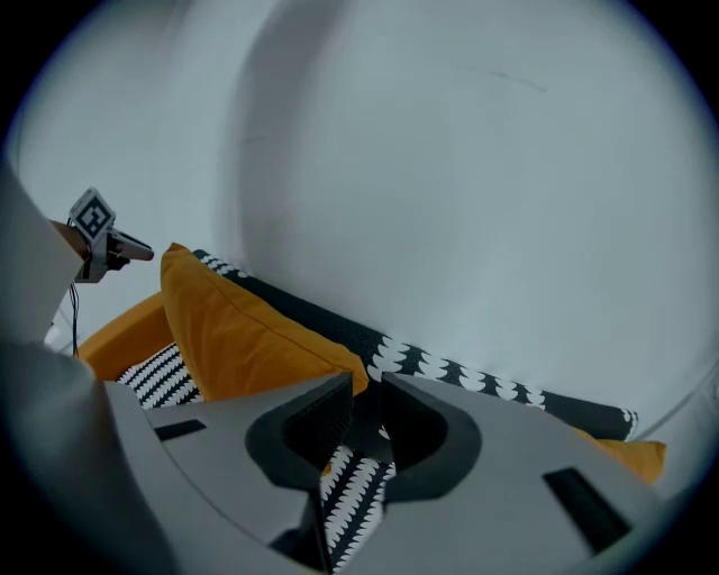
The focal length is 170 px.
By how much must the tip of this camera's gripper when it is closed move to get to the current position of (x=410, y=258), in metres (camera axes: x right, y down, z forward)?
(0.063, -0.090, 0.087)

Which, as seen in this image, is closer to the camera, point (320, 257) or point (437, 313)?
point (437, 313)

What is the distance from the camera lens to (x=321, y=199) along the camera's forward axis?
8.02 inches

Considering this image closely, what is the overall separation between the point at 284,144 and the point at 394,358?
0.350 m

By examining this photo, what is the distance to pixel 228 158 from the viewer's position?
0.770 ft

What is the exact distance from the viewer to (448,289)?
189 mm

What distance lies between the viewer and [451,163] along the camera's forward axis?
5.09 inches

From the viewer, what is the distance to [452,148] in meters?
0.122

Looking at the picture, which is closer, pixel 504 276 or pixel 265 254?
pixel 504 276

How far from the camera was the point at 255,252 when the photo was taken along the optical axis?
12.46 inches

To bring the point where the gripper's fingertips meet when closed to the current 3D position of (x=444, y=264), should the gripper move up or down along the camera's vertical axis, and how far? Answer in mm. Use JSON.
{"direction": "up", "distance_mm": 82}

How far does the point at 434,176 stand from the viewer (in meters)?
0.142

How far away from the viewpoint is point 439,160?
0.433 ft

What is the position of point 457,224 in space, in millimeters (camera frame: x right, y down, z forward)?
(97, -68, 154)

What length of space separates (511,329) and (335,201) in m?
0.277

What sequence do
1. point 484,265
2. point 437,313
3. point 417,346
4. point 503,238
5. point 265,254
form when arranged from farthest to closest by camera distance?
point 265,254
point 417,346
point 437,313
point 484,265
point 503,238

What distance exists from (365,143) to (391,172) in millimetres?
45

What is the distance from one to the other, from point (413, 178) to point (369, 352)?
233 millimetres

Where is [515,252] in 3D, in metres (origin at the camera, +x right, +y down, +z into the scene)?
(0.157, -0.039, 0.138)

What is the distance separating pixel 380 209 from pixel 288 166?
153 mm

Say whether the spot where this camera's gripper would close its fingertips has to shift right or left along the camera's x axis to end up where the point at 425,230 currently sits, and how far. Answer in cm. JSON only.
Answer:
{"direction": "right", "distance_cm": 7.4}

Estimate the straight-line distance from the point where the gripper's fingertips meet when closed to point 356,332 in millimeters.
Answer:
161

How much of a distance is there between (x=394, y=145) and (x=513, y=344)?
0.281m

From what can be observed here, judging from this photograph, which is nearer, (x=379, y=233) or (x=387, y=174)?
(x=387, y=174)

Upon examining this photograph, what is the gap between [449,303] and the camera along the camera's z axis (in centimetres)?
19.6

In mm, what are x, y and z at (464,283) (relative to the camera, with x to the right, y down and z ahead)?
(117, -8, 177)

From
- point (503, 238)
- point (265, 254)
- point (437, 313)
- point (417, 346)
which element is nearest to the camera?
point (503, 238)
